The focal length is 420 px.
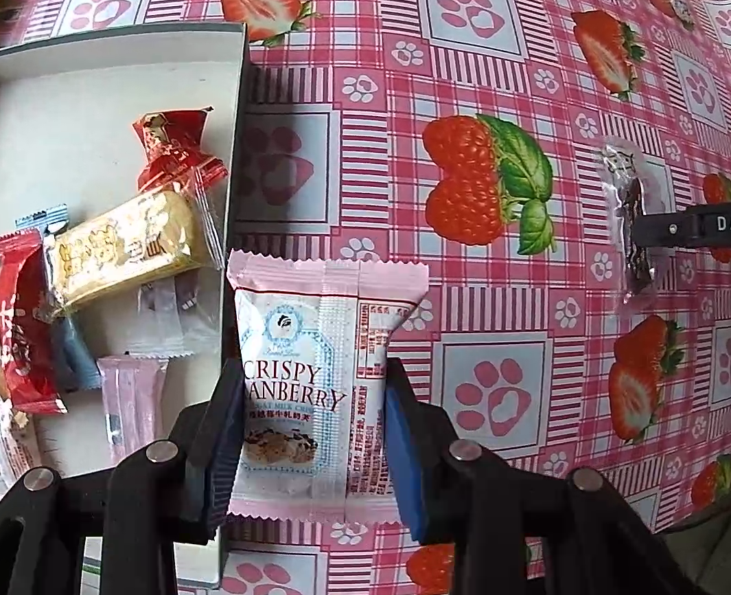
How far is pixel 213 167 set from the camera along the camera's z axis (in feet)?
0.624

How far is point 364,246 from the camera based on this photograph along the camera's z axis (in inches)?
8.74

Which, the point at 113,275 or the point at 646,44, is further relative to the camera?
the point at 646,44

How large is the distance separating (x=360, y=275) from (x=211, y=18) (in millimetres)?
220

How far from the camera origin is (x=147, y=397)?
200 millimetres

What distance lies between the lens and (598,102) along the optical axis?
25.0 centimetres

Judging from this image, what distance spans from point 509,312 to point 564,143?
0.118 metres

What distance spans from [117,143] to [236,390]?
18.0 centimetres

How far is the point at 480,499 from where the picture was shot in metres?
0.068

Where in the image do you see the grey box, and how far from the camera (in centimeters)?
(95, 54), 19.1 centimeters

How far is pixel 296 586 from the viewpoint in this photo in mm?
213

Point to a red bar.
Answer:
(24,326)

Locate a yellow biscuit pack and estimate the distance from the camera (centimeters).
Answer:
(130, 249), 17.8 centimeters

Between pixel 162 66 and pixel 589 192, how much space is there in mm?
280

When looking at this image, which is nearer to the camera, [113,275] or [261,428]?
[261,428]

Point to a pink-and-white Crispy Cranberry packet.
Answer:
[314,381]

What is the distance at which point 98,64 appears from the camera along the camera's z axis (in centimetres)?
19.7

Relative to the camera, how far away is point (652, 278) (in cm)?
25.0

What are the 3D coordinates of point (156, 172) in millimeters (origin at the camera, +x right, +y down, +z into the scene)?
(-101, -60, 181)

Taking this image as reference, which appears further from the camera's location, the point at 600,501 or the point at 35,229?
the point at 35,229

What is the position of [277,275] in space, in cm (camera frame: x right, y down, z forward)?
(-2.3, -0.6, 10.9)
